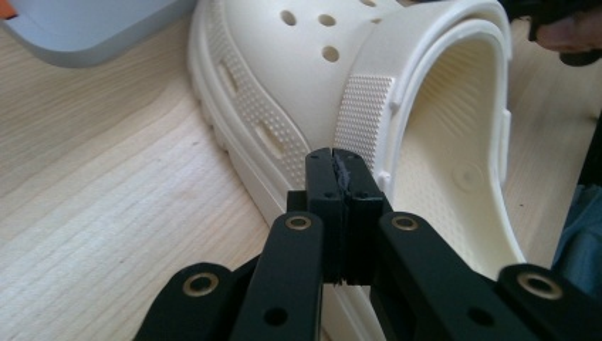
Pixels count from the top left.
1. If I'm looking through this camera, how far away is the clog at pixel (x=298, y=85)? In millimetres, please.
It's about 135 millimetres away.
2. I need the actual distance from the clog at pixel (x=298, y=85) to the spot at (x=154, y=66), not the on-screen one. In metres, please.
It comes to 0.089 metres.
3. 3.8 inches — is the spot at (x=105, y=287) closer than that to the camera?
No.
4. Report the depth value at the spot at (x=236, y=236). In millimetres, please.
The depth is 152 millimetres.
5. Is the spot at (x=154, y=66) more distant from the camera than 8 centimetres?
Yes.
